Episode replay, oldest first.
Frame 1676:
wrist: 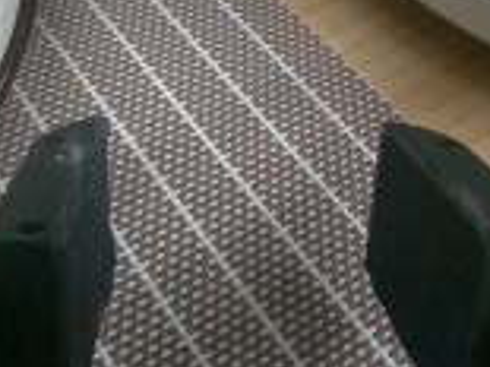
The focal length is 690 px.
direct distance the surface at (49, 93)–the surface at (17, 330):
7.7 cm
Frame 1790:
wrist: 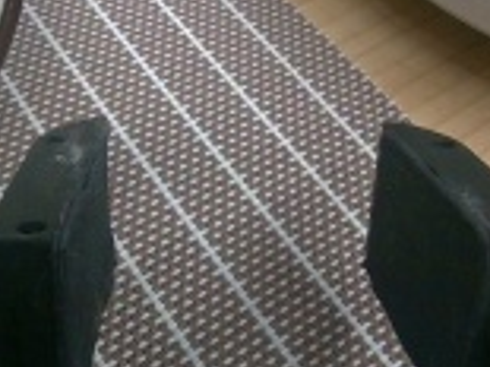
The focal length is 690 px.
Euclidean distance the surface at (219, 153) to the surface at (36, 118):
3.6 cm
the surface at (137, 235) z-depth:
11.8 cm
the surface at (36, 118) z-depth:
12.8 cm
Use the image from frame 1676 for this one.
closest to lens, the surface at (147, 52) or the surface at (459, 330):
The surface at (459, 330)
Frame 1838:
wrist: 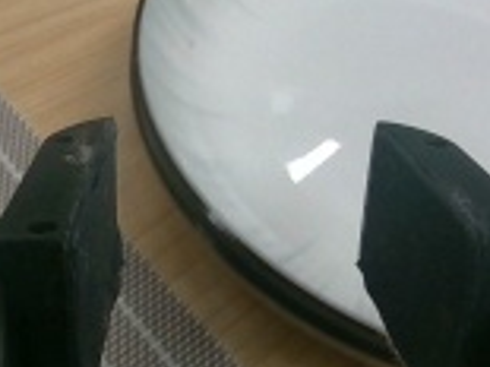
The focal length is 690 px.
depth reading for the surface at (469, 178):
8.7 cm
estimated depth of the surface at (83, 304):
7.7 cm
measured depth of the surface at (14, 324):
7.3 cm
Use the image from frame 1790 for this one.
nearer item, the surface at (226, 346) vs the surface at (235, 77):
The surface at (226, 346)
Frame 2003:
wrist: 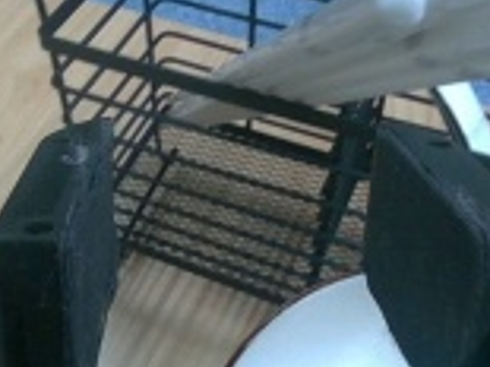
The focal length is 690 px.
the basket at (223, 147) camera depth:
34.8 cm
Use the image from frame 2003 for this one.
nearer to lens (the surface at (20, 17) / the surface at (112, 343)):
The surface at (112, 343)
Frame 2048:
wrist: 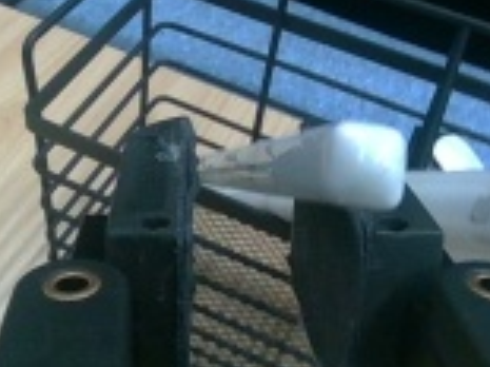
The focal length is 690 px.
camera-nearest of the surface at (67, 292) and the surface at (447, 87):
The surface at (67, 292)
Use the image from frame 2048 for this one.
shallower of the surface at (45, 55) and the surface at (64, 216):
The surface at (64, 216)
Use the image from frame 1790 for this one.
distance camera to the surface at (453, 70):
15.0 cm
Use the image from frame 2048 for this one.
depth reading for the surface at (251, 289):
30.2 cm
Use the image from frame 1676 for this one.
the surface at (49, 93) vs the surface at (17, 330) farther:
The surface at (49, 93)
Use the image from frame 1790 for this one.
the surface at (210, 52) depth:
14.3 cm
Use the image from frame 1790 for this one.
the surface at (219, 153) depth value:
13.0 cm
